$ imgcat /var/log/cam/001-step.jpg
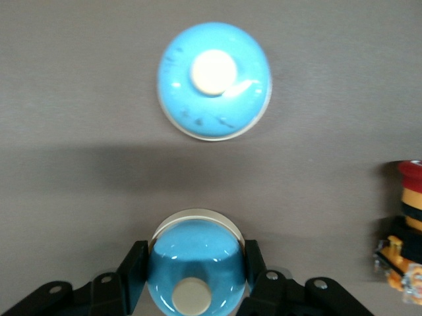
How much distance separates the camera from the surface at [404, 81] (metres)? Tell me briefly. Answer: The surface at [404, 81] sits about 0.152 m away.
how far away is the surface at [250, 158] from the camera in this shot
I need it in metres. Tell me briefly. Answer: About 0.159 m from the camera.
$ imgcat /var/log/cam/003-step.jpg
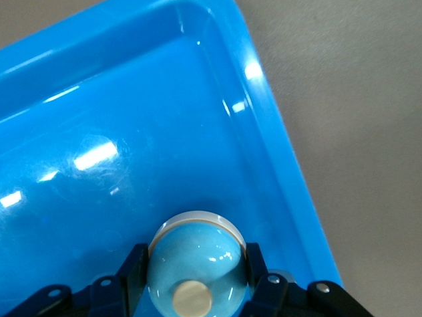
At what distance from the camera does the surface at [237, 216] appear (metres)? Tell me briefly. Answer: About 0.180 m.
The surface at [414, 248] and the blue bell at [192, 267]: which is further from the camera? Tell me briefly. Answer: The surface at [414, 248] is the more distant one.
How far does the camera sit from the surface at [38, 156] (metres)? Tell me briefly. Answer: Its depth is about 0.179 m.
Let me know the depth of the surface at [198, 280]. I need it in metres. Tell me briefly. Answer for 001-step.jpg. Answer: I'd say 0.127 m.
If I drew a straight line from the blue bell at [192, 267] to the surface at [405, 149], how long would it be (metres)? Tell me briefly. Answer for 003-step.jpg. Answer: 0.162 m or so.
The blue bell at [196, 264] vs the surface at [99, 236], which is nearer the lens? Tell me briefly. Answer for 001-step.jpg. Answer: the blue bell at [196, 264]
